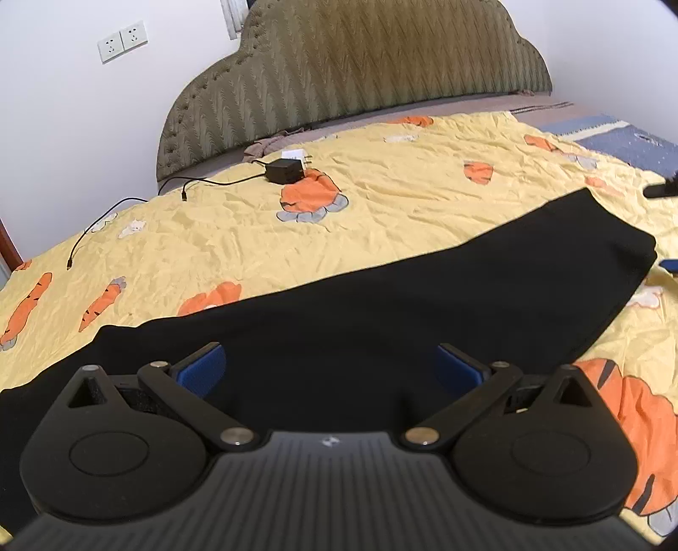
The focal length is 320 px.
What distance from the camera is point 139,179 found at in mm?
941

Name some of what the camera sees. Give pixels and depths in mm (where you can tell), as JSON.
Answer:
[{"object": "yellow quilt", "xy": [381, 186], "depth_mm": 447}, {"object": "small white plug", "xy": [296, 154], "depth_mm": 583}, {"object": "olive quilted headboard", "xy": [351, 67], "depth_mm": 996}, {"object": "thin black cable", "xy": [127, 198]}]

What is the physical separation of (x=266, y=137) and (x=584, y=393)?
1120mm

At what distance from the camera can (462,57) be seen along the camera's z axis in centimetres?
112.4

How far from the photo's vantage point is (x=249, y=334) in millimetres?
239

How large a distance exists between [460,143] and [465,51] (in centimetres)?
103.1

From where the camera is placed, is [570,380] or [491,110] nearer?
[570,380]

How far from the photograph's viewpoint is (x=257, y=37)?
0.831m

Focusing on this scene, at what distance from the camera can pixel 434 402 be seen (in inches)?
6.75

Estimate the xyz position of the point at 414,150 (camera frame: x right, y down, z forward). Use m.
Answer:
(0.160, -0.221, 0.550)

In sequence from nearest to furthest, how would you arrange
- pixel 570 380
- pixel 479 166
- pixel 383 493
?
pixel 383 493
pixel 570 380
pixel 479 166

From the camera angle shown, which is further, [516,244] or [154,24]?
[154,24]

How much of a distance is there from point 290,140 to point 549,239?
884mm

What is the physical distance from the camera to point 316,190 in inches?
18.64

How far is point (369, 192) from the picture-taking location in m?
0.432

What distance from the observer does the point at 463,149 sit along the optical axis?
517 mm

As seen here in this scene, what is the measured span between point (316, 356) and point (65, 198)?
118.9 cm

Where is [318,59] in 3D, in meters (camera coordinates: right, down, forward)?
(-0.040, -0.740, 0.939)
